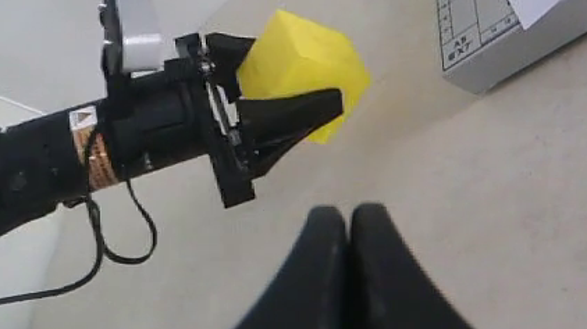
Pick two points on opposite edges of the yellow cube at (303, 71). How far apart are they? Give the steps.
True size: about 7.9 cm
Edge pixels: (256, 41), (355, 105)
Size in the image = sqrt((355 - 256)^2 + (105 - 41)^2) = 118 px
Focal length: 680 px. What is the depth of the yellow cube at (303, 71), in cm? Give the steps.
Distance from the camera = focal length * true size / size in the image = 680 * 7.9 / 118 = 45.5 cm
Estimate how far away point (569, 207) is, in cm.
34.8
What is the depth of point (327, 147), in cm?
55.7
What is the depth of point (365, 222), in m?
0.108
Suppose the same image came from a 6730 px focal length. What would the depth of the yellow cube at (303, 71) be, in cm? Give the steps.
Distance from the camera = focal length * true size / size in the image = 6730 * 7.9 / 118 = 450.6 cm
